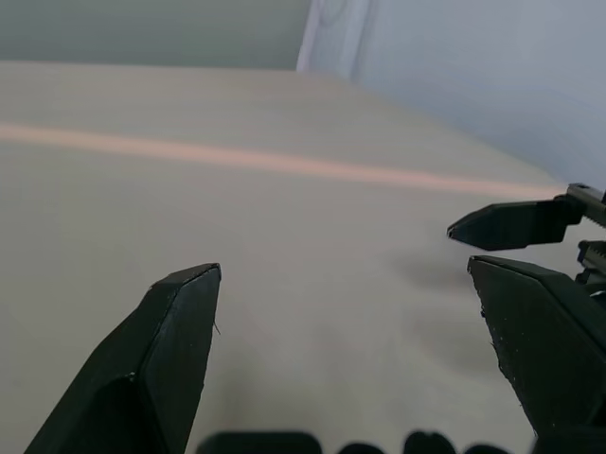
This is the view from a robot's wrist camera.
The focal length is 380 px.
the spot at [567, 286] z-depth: 0.07 meters
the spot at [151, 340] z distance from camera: 0.06 meters
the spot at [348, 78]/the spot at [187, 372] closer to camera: The spot at [187, 372]
